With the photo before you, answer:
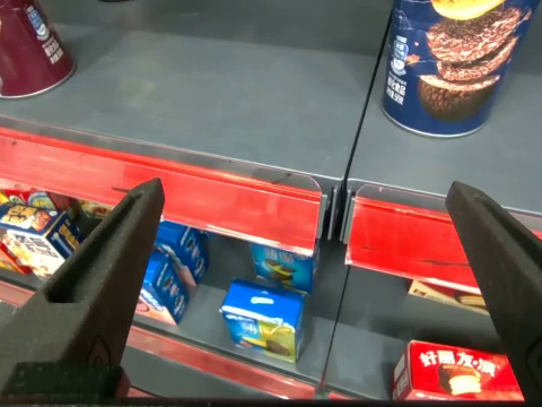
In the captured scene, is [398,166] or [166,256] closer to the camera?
[398,166]

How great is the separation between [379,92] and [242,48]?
0.417 ft

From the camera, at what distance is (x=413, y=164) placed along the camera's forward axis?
21.6 cm

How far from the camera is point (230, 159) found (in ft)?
0.74

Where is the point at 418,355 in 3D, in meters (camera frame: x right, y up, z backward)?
(0.177, -0.182, -0.437)

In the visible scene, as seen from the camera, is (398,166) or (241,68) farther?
(241,68)

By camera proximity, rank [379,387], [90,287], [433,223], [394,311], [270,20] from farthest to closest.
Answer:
1. [394,311]
2. [379,387]
3. [270,20]
4. [433,223]
5. [90,287]

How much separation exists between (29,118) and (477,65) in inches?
11.66

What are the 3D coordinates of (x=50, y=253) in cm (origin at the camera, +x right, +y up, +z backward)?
(-33.0, -7.5, -56.0)

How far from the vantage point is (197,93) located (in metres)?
0.28

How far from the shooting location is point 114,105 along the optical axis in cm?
27.6

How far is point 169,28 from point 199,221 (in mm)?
211

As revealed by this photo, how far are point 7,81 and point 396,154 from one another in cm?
28.3

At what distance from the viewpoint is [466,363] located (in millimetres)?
423

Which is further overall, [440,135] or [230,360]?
[230,360]

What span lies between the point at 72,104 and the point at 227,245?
1.366ft

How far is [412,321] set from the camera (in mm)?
571

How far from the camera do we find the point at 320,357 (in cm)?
55.1

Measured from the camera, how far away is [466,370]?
1.375ft

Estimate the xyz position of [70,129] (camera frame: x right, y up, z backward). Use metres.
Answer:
(-0.139, 0.051, -0.260)

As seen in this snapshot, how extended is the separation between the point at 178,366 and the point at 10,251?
0.33 m

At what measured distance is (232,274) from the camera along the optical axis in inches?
24.76

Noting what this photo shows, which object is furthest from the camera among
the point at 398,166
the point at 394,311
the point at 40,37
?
the point at 394,311
